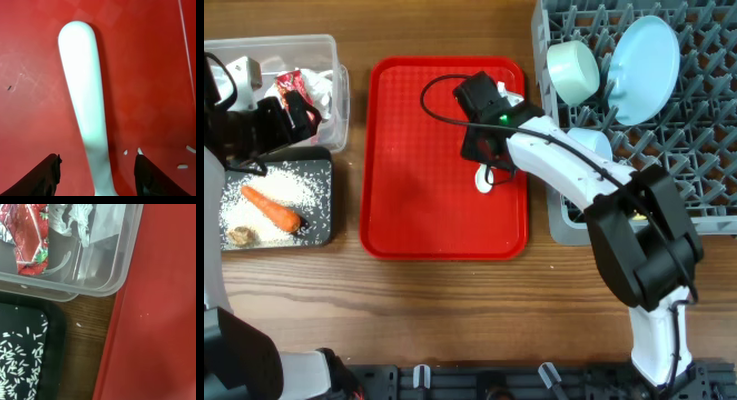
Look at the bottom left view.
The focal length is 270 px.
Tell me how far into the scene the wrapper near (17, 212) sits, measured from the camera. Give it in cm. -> The wrapper near (17, 212) sits about 22.9 centimetres away.
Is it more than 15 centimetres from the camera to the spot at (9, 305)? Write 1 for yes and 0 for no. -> 1
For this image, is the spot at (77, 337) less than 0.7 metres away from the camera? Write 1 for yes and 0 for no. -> 1
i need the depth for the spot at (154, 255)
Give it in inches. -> Roughly 12.3 inches.
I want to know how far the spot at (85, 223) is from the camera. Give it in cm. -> Close to 25.9 centimetres.
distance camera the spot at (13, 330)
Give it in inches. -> Its depth is about 10.2 inches.
